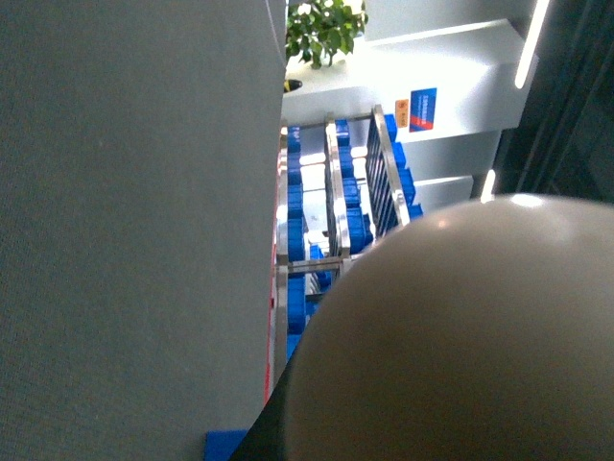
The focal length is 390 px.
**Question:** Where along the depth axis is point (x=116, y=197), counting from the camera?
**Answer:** 11.3in

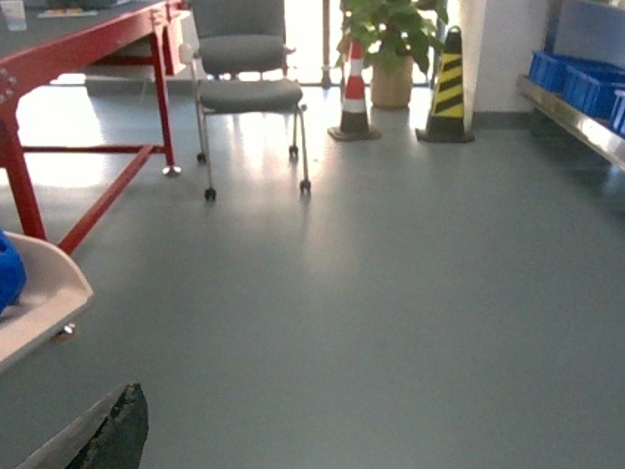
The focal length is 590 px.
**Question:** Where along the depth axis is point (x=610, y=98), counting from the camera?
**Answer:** 103.0in

